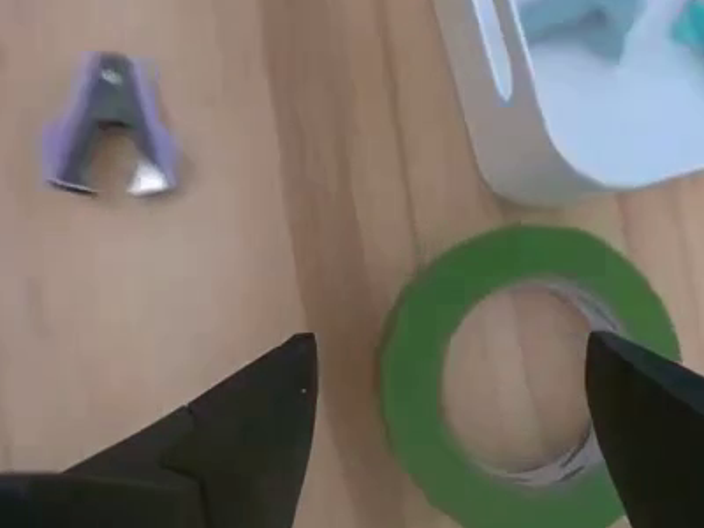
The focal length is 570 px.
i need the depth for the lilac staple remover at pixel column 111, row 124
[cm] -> 22.6
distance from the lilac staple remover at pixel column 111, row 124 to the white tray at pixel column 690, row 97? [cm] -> 25.0
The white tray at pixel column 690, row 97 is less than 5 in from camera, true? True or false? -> false
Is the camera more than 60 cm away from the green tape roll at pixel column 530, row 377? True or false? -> false
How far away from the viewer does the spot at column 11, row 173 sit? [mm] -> 227
